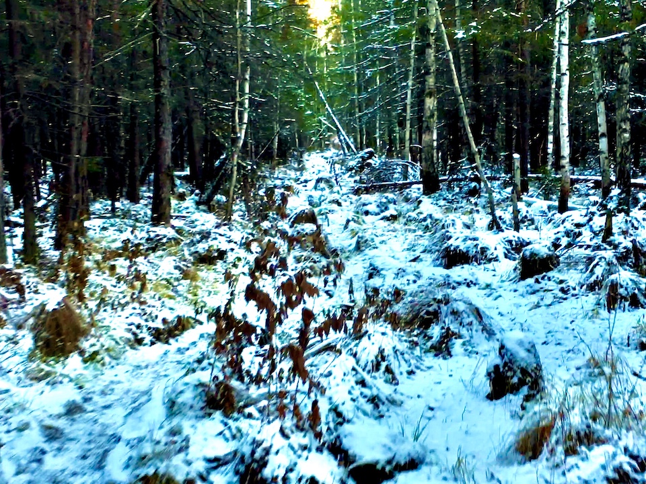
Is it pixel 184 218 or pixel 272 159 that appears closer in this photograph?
pixel 184 218

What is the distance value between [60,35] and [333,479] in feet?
32.8

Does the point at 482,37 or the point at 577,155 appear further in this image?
the point at 577,155

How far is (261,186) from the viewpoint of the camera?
18.8 m

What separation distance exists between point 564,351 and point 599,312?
3.60 feet

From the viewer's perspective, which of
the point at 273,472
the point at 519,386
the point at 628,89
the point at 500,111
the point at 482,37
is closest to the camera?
the point at 273,472

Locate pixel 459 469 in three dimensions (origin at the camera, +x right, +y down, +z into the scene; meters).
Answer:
(1.02, 1.70, 4.20)

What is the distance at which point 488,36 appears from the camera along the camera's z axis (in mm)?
16828

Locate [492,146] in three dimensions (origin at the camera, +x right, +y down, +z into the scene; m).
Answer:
(7.07, -3.99, 23.39)

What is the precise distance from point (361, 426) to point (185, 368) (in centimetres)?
175

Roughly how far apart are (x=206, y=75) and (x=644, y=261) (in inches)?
524

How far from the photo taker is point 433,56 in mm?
16578

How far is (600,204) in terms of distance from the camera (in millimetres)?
12000

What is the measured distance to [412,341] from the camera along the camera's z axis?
6559 mm

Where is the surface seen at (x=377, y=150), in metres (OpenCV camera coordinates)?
(3.79, -6.43, 39.31)

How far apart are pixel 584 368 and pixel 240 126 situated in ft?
35.9

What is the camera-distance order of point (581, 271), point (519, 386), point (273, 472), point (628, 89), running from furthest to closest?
point (628, 89), point (581, 271), point (519, 386), point (273, 472)

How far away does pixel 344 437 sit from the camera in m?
4.50

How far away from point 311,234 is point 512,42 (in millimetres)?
12825

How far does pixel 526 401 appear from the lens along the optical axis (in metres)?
4.98

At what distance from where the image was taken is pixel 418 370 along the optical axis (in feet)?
19.6

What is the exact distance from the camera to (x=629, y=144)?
1242 centimetres
